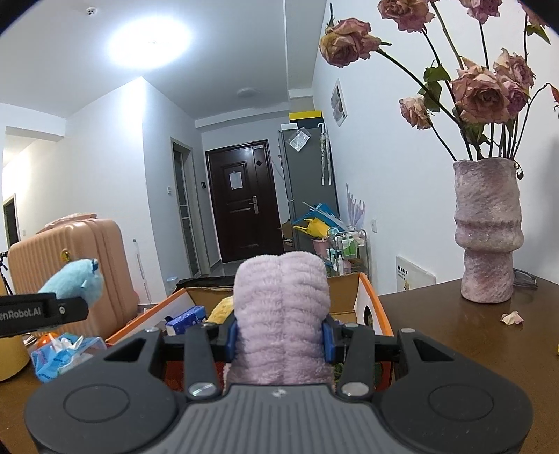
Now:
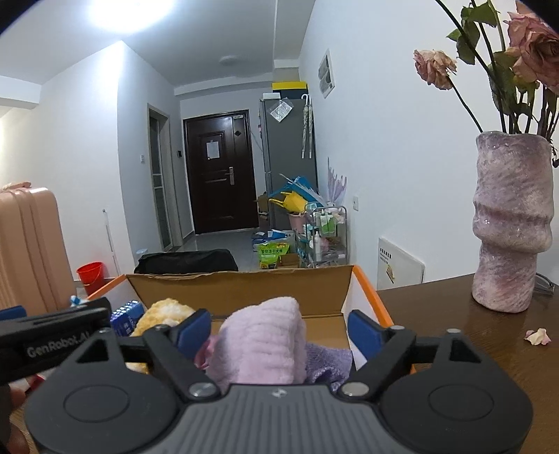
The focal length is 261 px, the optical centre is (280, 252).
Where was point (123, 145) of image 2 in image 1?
[151, 178]
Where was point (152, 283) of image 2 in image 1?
[208, 294]
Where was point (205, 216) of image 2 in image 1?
[232, 245]
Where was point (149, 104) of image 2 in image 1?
[172, 137]
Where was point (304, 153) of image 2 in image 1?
[324, 180]
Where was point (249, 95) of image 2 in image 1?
[267, 125]
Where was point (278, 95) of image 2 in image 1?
[295, 125]
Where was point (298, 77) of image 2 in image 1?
[313, 106]
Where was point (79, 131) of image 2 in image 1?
[106, 164]
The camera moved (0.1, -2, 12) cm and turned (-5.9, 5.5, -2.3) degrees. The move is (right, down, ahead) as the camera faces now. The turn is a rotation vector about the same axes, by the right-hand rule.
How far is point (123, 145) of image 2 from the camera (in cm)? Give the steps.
In image 1: (151, 178)
Lens distortion: too large to triangulate
Estimated depth ≈ 217.0 cm
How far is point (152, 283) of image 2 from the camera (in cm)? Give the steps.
In image 1: (208, 294)
Lens distortion: too large to triangulate
Estimated depth ≈ 33.7 cm
